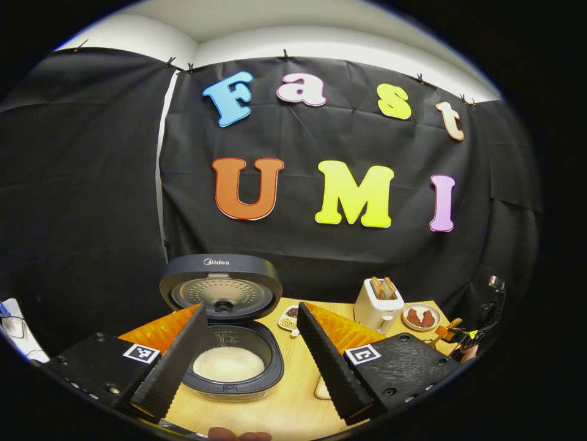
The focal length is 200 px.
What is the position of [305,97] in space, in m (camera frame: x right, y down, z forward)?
(0.083, -0.629, 0.724)

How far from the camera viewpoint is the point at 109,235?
0.521 metres

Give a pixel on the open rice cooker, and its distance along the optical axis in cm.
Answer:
(227, 324), 35.2 cm

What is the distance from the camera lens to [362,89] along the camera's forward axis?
27.38 inches

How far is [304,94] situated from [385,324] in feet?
3.417

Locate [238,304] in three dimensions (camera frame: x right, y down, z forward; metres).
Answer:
(-0.111, 0.202, 0.366)

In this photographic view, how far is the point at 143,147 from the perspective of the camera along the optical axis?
626 mm

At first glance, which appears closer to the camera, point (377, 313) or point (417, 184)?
point (377, 313)

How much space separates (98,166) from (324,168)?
929mm

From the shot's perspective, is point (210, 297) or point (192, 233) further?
point (192, 233)

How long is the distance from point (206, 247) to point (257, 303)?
56.6 centimetres

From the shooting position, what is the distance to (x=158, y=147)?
726mm

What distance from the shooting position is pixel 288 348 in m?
0.455

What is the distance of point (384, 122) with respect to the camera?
2.363 ft

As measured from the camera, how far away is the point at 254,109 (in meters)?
0.752

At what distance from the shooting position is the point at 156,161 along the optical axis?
2.430ft

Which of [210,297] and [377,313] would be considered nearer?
[210,297]

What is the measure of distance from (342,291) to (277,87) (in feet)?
3.624
